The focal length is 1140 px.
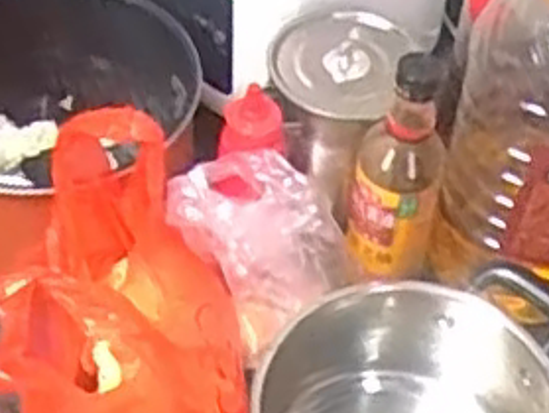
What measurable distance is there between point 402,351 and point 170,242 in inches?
7.75

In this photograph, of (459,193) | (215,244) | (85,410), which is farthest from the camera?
(459,193)

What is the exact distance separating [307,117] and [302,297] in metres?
0.15

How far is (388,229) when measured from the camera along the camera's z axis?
2.823 feet

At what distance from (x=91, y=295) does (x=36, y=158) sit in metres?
0.48

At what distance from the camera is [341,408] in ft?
2.93

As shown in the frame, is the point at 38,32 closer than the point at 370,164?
No

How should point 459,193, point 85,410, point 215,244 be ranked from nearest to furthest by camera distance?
point 85,410 < point 215,244 < point 459,193

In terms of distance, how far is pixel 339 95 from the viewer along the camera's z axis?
936mm

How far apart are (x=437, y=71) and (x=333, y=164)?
18.3 centimetres

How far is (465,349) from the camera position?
86.6 cm

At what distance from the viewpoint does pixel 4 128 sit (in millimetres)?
1050

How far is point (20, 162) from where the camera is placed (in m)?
1.08

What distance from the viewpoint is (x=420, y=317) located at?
0.85m

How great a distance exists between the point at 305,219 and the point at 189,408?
20.1 cm

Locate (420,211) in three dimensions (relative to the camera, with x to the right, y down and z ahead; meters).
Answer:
(0.110, 0.004, 0.857)

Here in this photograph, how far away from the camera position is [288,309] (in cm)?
85.8

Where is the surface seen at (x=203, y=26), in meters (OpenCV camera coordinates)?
(-0.066, -0.169, 1.083)

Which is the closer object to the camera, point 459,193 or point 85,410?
point 85,410

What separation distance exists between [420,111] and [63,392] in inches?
12.63

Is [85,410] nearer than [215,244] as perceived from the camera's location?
Yes

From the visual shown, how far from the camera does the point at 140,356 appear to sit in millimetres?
617

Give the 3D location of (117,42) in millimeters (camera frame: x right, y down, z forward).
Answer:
(-136, -142, 1001)
